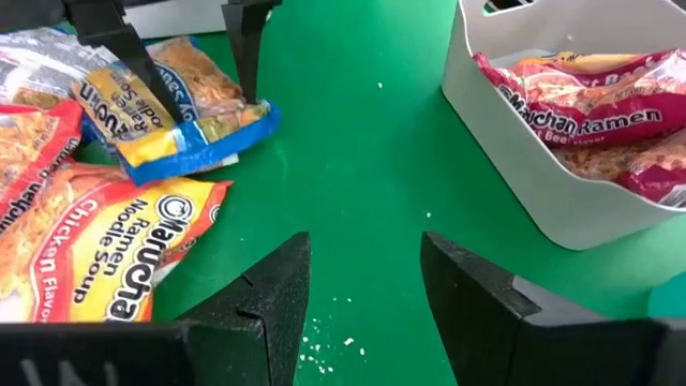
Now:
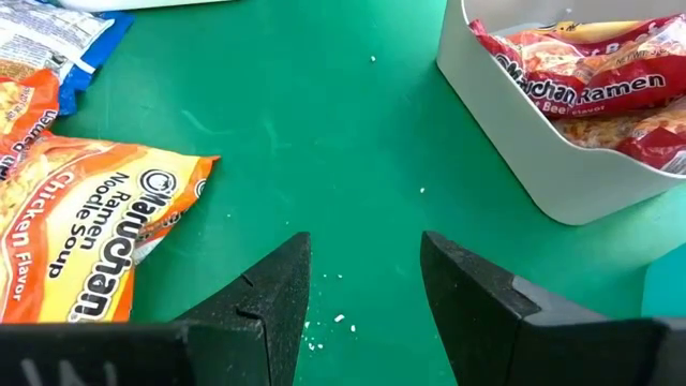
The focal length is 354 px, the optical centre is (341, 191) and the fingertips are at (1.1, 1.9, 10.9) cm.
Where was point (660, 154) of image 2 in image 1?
[657, 189]
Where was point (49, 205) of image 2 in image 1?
[75, 232]
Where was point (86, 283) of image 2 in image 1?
[108, 308]
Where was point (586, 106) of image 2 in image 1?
[587, 137]
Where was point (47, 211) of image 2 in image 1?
[72, 238]
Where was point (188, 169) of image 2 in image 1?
[203, 195]
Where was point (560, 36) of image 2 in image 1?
[560, 66]
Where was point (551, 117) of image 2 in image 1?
[553, 146]
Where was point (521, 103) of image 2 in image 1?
[523, 131]
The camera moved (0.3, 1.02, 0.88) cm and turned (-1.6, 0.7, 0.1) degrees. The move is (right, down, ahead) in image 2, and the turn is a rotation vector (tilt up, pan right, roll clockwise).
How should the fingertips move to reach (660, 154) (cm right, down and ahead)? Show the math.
In image 1: (657, 189)
Lens distortion: small
Without the rotation = (657, 189) rotated by (1.6, -0.7, -0.1) degrees = (649, 179)
Parallax in y = 179 - 154 = 25 px
Pixels from centre = 179 - 191 = -12 px
Depth = (focal length * move down - pixels from centre * move ahead) / parallax = (354 * 1.02 - (-12) * 0.88) / 25 = (361.08 - (-10.56)) / 25 = 371.64 / 25 = 14.9 cm
Right of the camera ~ 13.7 cm
Down from the camera ~ -1.6 cm
From the fingertips = (right, down, depth) - fingertips = (13.7, -1.6, 14.9) - (1.1, 1.9, 10.9) = (12.6, -3.5, 4.0) cm
Between the fingers? no
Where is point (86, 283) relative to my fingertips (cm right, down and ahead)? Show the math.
In image 1: (108, 308)
Lens distortion: small
Without the rotation = (108, 308) rotated by (1.6, -0.7, -0.1) degrees = (104, 298)
Parallax in x = 104 - 86 = 18 px
Pixels from centre = 104 - 341 = -237 px
Depth = (focal length * move right - pixels from centre * move ahead) / parallax = (354 * 0.3 - (-237) * 0.88) / 18 = (106.2 - (-208.56)) / 18 = 314.76 / 18 = 17.5 cm
Right of the camera ~ -12.8 cm
Down from the camera ~ 4.6 cm
From the fingertips = (right, down, depth) - fingertips = (-12.8, 4.6, 17.5) - (1.1, 1.9, 10.9) = (-13.9, 2.7, 6.6) cm
Between the fingers? no
